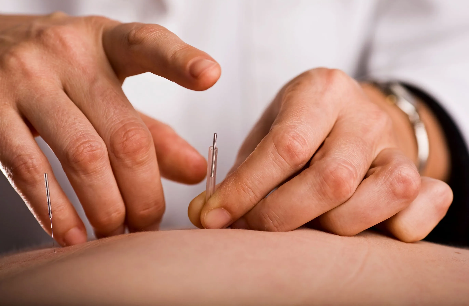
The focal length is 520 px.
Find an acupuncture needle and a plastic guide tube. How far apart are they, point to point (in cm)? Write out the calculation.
Acupuncture needle: at (49, 208), depth ≈ 26.8 cm
Plastic guide tube: at (211, 169), depth ≈ 26.0 cm
Offset across the image ≈ 8.6 cm
Depth offset = 26.8 − 26.0 = 0.8 cm
Total distance = √(offset across the image² + depth offset²) = √(8.6² + 0.8²) = 8.6 cm
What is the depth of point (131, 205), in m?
0.289
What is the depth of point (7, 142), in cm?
26.5
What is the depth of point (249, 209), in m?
0.262
